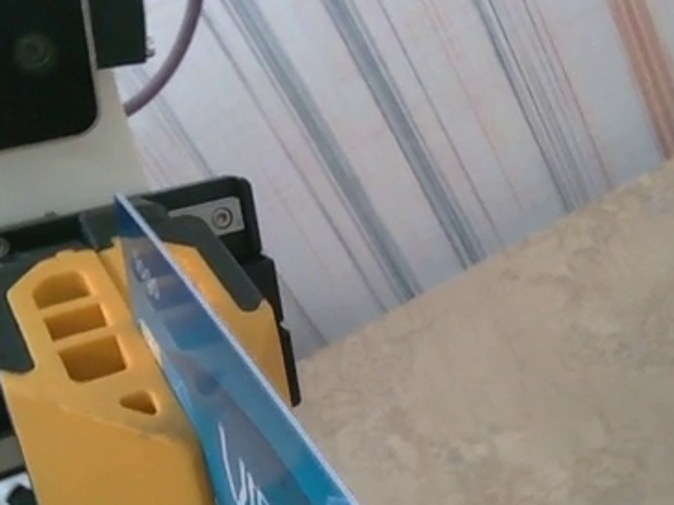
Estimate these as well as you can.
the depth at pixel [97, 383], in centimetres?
Close to 12.1 centimetres.
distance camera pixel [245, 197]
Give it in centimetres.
Somewhere near 20.5 centimetres.
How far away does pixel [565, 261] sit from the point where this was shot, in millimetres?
Around 615 millimetres.
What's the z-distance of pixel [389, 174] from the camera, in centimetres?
71.6 centimetres from the camera.
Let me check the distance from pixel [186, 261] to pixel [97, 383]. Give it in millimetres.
Looks like 41 millimetres.
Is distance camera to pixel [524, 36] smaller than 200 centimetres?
yes
